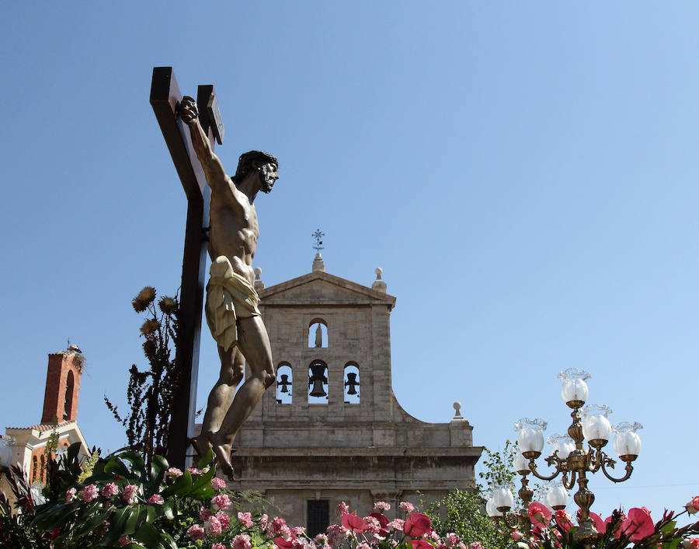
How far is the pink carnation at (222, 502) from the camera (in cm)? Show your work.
Edge pixels: (210, 502), (232, 502)
True size ≈ 8.9 cm
Apparent size = 232 - 210 = 22 px
Focal length ≈ 810 px
Depth = focal length × true size / apparent size = 810 × 8.9 / 22 = 327.7 cm
